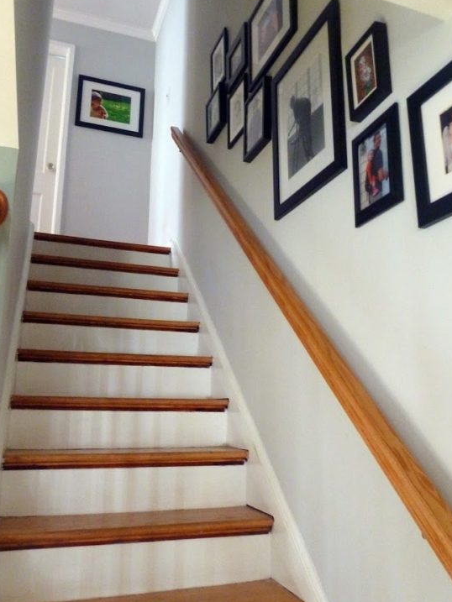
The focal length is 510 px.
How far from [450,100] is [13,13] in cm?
113

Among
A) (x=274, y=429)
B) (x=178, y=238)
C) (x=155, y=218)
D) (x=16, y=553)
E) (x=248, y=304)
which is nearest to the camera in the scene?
(x=16, y=553)

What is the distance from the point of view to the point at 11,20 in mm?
1370

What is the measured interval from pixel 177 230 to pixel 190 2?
1.59 meters

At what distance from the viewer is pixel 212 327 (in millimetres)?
2447

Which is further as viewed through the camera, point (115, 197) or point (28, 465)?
point (115, 197)

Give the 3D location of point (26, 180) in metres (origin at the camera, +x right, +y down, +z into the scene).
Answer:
(-0.80, -0.48, 2.05)

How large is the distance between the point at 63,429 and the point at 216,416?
600 mm

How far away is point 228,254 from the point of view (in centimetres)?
234

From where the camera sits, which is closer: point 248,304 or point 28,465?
point 28,465

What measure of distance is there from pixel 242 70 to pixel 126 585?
2042mm

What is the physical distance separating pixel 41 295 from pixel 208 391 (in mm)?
977

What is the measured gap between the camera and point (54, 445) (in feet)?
6.25

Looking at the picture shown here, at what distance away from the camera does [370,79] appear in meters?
1.27

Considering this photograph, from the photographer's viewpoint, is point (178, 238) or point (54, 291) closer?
point (54, 291)

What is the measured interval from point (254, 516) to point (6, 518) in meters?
0.78

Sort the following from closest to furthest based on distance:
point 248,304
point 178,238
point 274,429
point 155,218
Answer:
point 274,429 < point 248,304 < point 178,238 < point 155,218

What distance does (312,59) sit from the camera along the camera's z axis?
1.60 meters

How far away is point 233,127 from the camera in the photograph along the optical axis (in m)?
2.36

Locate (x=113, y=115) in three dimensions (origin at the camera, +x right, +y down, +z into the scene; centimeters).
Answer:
(-103, -170, 469)

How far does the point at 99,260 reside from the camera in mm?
2998

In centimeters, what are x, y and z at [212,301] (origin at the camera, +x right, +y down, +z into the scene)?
(-7, 0, 252)

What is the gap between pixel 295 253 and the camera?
168 centimetres
